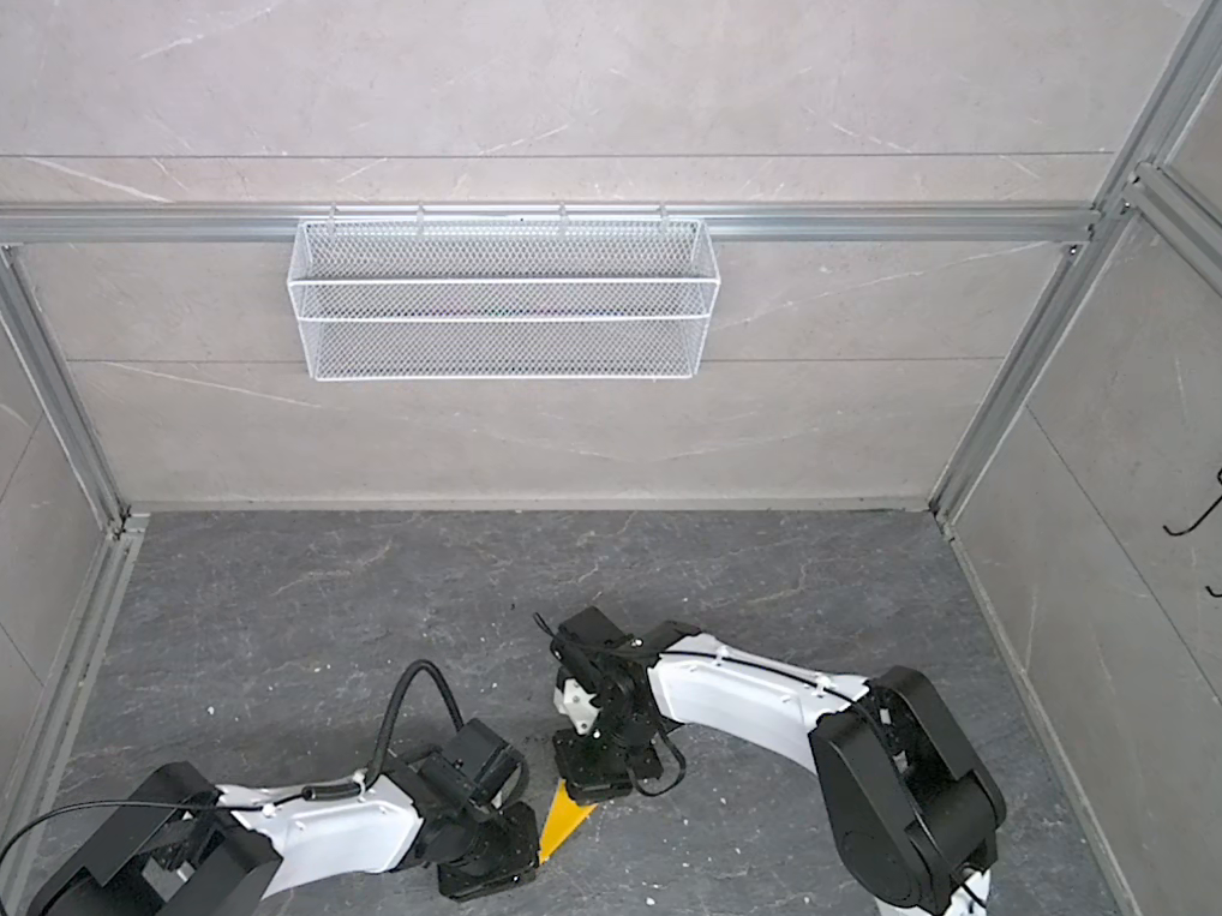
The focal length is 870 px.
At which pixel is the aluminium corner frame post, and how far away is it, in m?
(125, 528), 1.249 m
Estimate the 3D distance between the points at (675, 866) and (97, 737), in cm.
65.9
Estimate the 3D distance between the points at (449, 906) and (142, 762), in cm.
38.6
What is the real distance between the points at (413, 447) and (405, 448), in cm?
1.2
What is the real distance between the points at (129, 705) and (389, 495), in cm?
45.9
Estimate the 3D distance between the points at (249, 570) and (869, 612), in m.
0.81
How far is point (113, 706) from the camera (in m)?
1.03
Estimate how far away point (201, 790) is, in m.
0.51
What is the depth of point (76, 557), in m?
1.21
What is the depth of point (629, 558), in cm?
118.1
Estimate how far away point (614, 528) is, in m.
1.21
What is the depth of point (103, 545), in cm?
126.4
